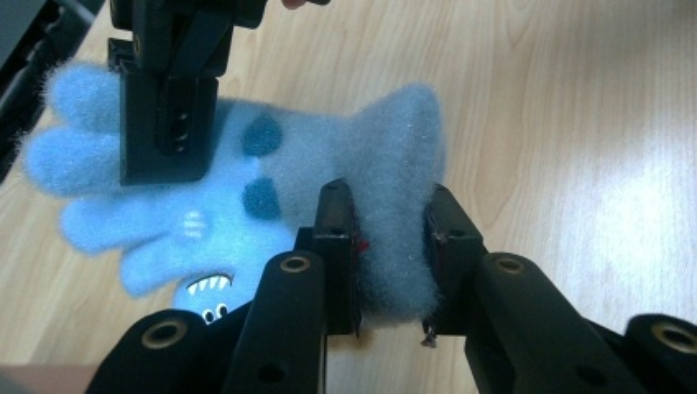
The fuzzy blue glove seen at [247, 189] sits 10 centimeters from the camera.
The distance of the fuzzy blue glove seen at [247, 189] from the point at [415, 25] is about 23 centimeters.
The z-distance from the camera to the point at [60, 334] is 28 centimeters.
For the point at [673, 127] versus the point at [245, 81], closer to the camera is the point at [673, 127].
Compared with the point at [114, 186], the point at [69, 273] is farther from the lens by 18 centimeters.
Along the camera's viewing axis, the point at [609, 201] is 19 centimeters out.
